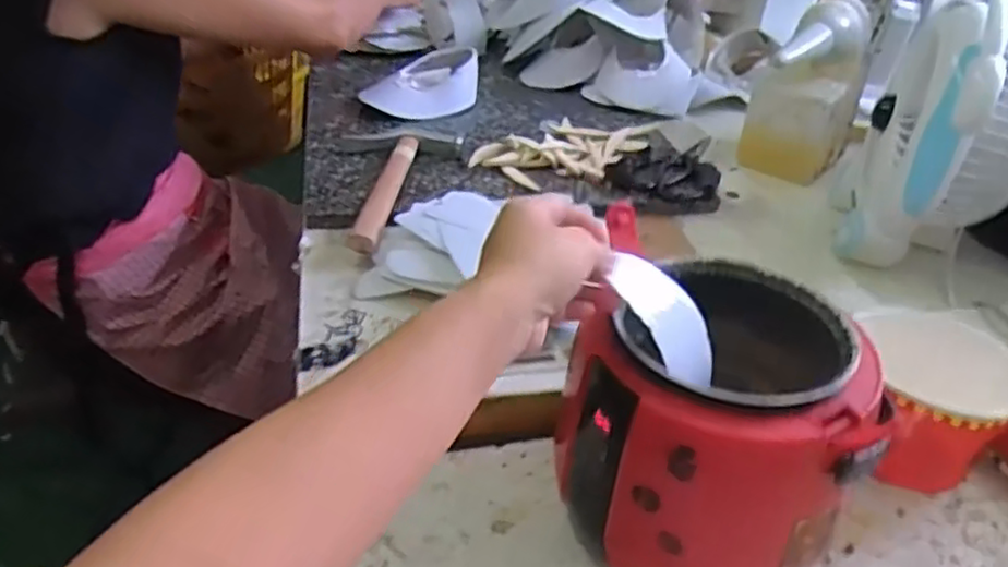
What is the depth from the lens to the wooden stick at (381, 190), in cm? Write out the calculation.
Edges: (409, 136), (357, 251)
True span across the line of sight ≈ 13.3 cm
Span in pixels = √((409 - 357)² + (251 - 136)²) = 126 px
Focal length ≈ 760 px
Depth = focal length · true span / span in pixels = 760 · 13.3 / 126 = 80.2 cm
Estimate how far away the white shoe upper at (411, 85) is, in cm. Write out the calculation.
Edges: (357, 99), (478, 75)
True span across the line of sight ≈ 16.9 cm
Span in pixels = √((478 - 357)² + (99 - 75)²) = 123 px
Depth = focal length · true span / span in pixels = 760 · 16.9 / 123 = 104.4 cm
